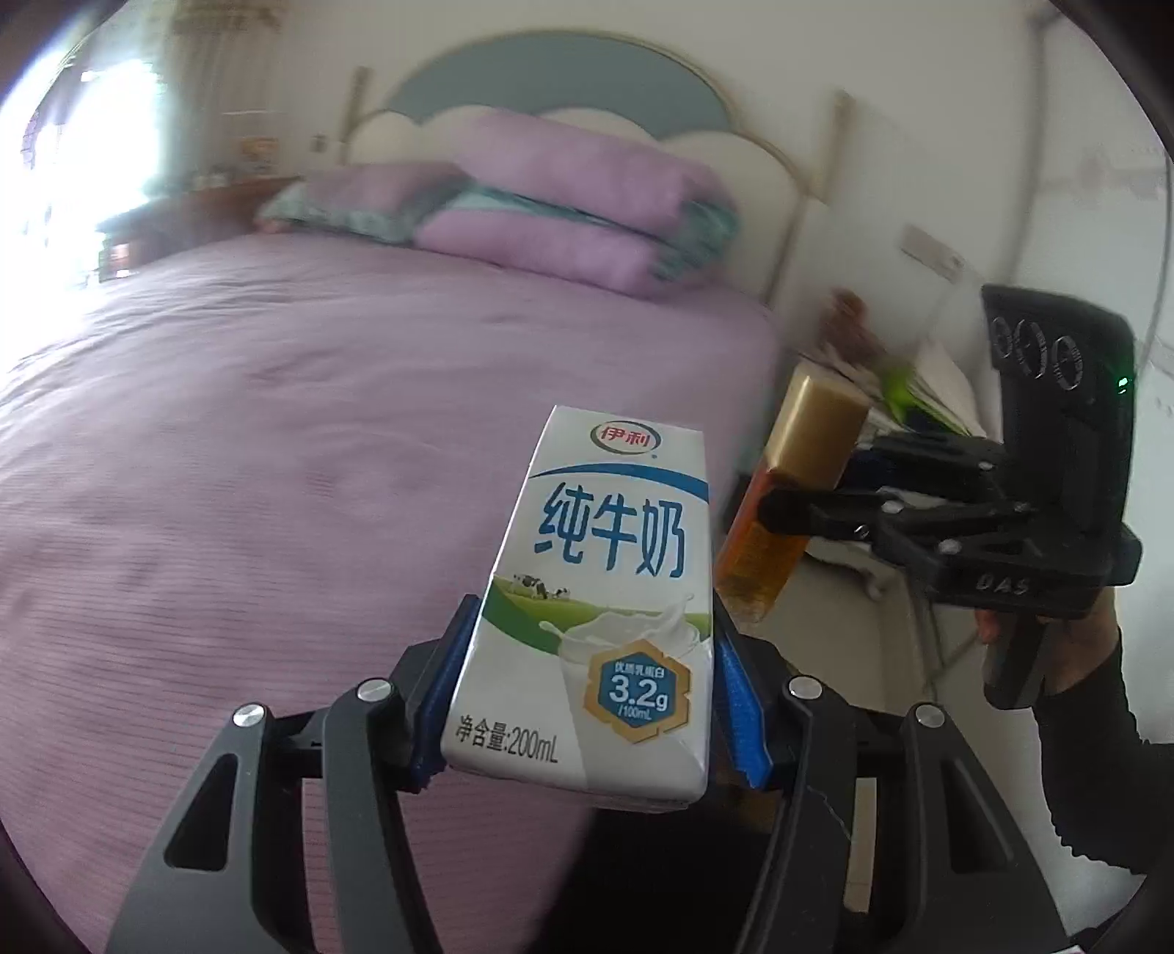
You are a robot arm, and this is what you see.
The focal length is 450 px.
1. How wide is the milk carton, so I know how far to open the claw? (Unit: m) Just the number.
0.049
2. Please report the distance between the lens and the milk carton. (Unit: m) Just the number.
0.082
